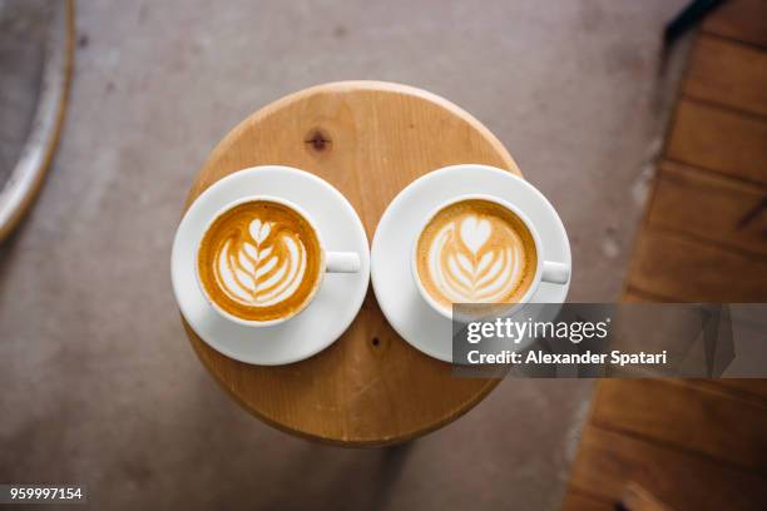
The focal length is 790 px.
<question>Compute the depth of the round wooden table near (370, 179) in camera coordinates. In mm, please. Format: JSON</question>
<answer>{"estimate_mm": 629}</answer>
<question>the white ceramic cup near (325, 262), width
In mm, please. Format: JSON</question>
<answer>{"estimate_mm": 89}</answer>
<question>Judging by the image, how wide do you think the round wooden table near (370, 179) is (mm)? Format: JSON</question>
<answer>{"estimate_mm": 288}</answer>
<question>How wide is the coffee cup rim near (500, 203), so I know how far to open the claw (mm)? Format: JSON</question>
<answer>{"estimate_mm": 95}</answer>
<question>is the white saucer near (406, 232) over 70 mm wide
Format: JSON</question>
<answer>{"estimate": true}</answer>
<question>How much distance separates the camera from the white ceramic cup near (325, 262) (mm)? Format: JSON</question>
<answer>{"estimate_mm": 571}</answer>
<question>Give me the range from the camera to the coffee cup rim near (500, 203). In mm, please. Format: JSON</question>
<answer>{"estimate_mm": 576}</answer>
